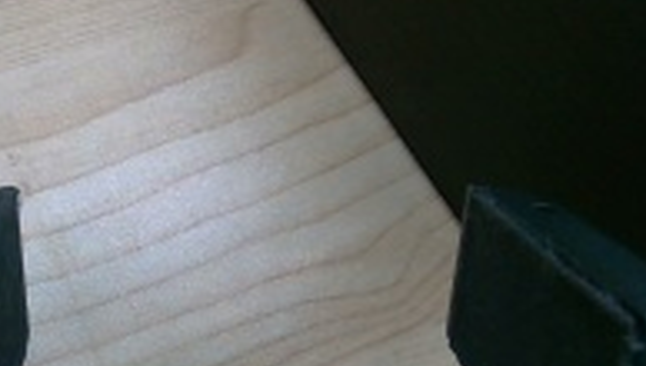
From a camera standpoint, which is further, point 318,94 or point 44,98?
point 318,94

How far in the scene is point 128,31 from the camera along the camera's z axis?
0.161 metres

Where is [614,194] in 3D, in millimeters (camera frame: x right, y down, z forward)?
(45, 2, 124)

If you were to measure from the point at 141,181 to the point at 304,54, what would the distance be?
0.052m

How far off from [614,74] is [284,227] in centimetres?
6.2

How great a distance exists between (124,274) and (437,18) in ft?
0.248

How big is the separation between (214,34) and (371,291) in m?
0.069

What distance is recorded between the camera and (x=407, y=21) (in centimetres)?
15.1

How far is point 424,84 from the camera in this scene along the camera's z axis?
0.500ft

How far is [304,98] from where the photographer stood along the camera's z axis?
164mm

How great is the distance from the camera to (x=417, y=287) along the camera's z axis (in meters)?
0.146

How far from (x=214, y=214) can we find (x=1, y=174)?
0.140 feet

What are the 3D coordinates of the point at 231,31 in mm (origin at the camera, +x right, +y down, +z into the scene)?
(-22, -35, 169)

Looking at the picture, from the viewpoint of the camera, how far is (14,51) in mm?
150

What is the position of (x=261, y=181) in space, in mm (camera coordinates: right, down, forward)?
(-13, 0, 149)

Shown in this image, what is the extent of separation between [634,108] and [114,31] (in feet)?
0.341

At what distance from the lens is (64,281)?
0.413 feet

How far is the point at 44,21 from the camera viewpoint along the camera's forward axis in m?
0.157

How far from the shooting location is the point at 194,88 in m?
0.158

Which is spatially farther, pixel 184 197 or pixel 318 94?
pixel 318 94
